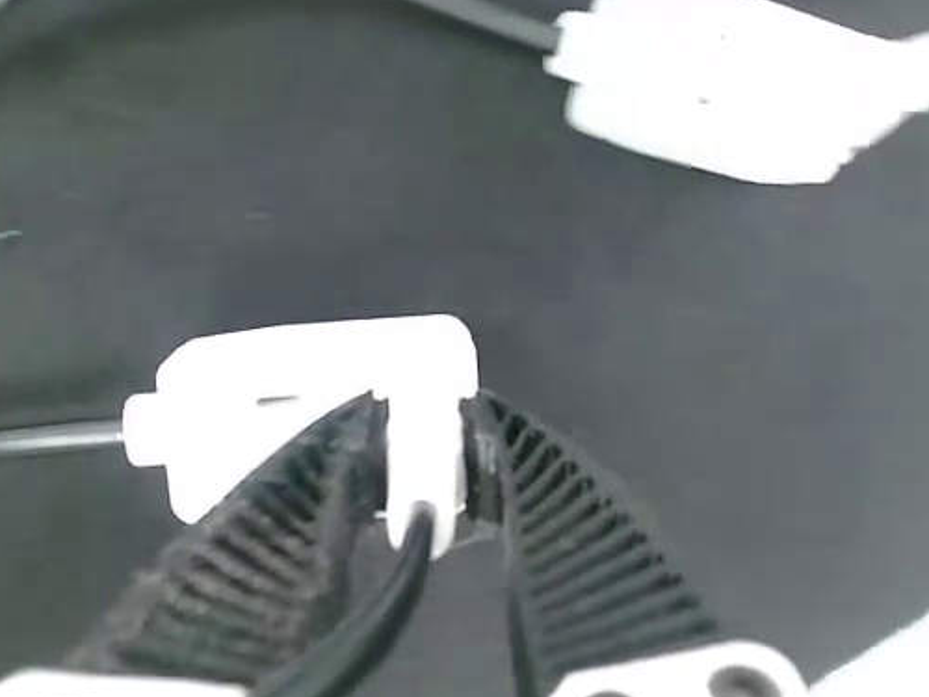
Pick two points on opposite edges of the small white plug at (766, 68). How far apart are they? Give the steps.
Real span ≈ 3.6 cm
Edges: (747, 181), (778, 5)
Span in the image = √((778 - 747)² + (181 - 5)²) = 179 px
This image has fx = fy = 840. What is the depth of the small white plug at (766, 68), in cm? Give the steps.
Depth = focal length · real span / span in the image = 840 · 3.6 / 179 = 16.9 cm
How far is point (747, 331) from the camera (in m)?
0.20
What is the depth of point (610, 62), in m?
0.17
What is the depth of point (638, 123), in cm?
17.7
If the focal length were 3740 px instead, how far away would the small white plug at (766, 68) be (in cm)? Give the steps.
Depth = focal length · real span / span in the image = 3740 · 3.6 / 179 = 75.2 cm
